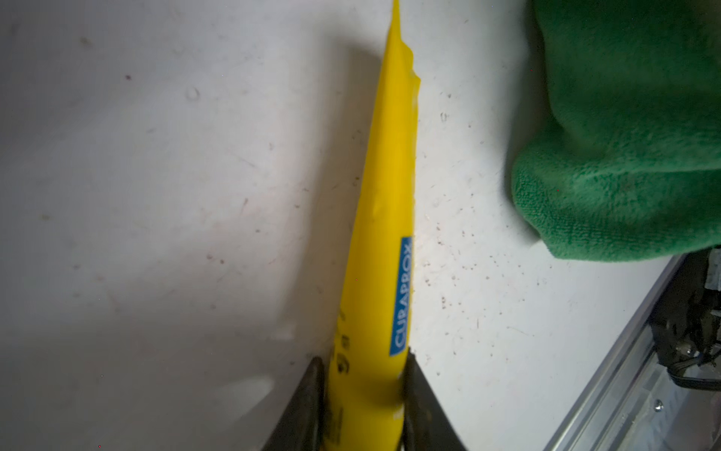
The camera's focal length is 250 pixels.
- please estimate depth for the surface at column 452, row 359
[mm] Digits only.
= 120
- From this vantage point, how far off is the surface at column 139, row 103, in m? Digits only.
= 0.068
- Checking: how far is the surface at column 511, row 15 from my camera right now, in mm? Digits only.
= 115
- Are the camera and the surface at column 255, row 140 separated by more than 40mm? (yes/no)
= Yes
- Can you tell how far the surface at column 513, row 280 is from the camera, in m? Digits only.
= 0.133
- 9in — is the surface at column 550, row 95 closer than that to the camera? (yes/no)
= Yes
